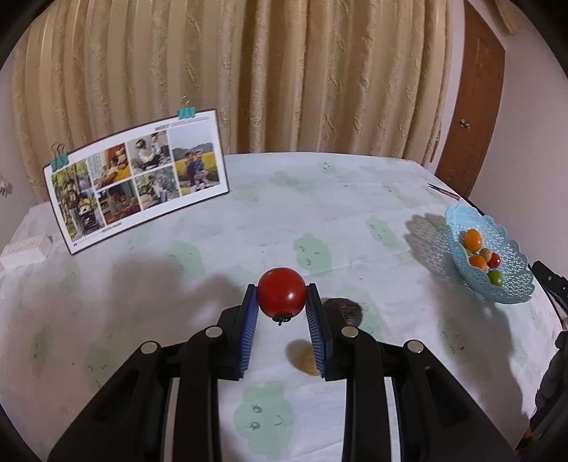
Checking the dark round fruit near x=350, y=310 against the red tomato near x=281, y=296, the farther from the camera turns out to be the dark round fruit.
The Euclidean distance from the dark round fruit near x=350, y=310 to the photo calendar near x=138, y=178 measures 312 mm.
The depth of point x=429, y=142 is 921 mm.
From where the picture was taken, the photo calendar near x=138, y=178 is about 256 mm away.
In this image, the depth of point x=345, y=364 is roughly 63 mm.
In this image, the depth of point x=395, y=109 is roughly 830 mm.
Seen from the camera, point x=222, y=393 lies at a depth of 134 mm.
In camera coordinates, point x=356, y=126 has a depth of 772 mm.
